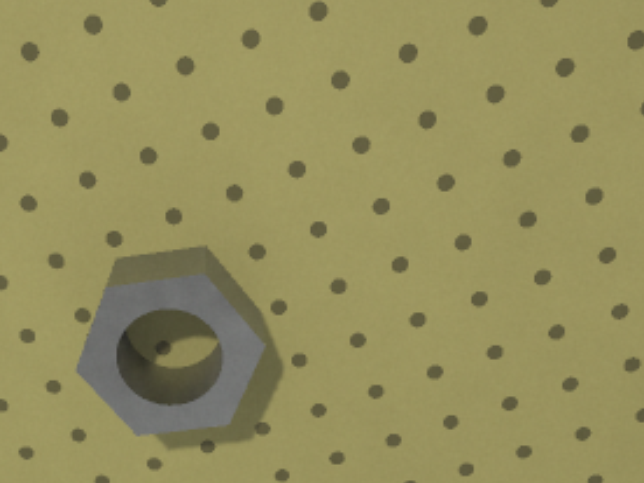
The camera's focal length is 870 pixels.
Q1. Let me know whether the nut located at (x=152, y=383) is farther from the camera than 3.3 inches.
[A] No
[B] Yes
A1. B

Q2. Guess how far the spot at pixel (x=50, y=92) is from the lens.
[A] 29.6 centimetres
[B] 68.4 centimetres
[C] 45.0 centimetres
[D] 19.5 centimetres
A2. D

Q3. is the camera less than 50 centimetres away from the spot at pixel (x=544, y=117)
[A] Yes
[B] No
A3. A

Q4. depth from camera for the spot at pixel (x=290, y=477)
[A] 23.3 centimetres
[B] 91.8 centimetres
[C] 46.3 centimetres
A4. A

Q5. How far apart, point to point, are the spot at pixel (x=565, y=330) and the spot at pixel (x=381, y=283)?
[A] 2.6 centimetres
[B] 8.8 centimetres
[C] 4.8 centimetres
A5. C

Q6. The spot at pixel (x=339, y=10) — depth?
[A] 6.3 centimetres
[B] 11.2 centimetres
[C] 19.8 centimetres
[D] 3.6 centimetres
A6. C

